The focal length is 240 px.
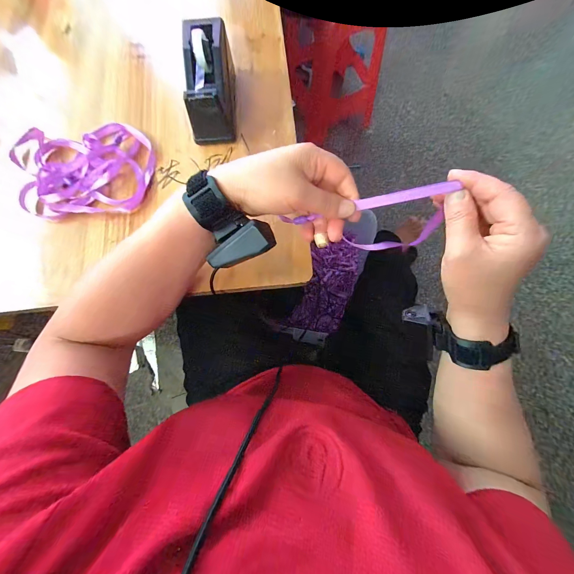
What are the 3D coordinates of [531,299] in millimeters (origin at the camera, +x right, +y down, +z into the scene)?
(1015, 53, 1003)

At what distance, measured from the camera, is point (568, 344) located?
970 millimetres

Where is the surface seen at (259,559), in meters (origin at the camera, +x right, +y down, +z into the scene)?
(-0.016, 0.166, 0.148)

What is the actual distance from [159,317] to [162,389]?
2.861ft

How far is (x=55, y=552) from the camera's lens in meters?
0.128

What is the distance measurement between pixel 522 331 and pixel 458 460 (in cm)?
104.4

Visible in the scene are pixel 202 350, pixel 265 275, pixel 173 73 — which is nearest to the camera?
pixel 265 275

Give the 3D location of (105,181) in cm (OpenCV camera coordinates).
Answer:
(-25.2, -14.7, 33.6)

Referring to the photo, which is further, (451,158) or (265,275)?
(451,158)

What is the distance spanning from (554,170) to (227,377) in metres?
1.933

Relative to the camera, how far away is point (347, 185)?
232 millimetres

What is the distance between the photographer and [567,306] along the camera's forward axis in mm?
1005

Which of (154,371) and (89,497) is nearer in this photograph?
(89,497)

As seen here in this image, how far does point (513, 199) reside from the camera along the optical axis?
7.44 inches

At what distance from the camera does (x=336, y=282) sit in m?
0.844

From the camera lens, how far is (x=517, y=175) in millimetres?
1168

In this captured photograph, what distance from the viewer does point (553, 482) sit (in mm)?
888

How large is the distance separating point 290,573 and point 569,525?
54.09 inches

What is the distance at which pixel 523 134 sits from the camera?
1240 mm

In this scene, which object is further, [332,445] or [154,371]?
[154,371]

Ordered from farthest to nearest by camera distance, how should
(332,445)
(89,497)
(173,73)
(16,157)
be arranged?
(173,73), (16,157), (332,445), (89,497)

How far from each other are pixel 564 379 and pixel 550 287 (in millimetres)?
373

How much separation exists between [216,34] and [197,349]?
60.9cm
